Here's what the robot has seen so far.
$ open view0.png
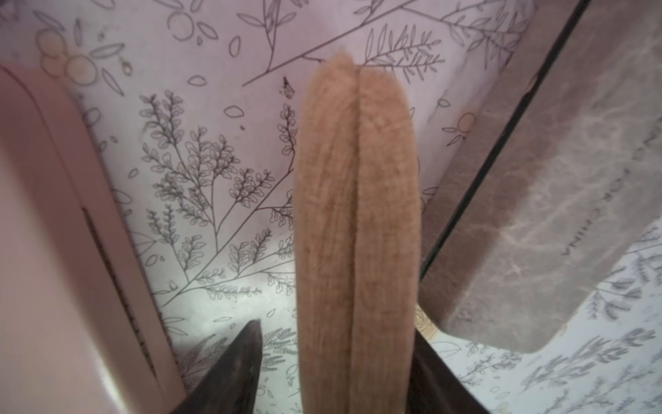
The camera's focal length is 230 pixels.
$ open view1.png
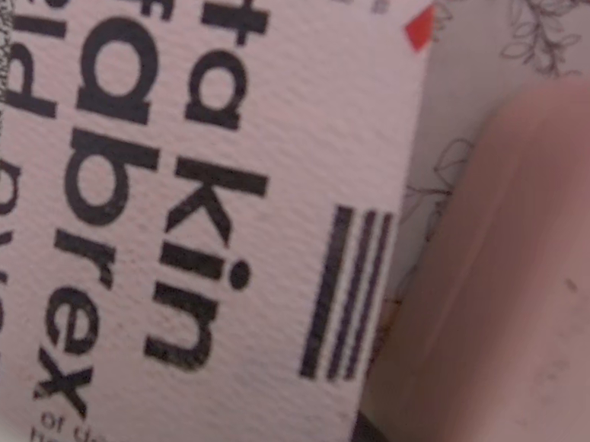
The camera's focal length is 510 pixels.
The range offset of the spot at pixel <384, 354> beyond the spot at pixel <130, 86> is 6.6 cm.
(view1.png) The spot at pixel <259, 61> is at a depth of 6.6 cm.
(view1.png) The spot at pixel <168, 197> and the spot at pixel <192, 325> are 1.7 cm apart.
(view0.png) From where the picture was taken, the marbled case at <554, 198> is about 8.1 cm away.
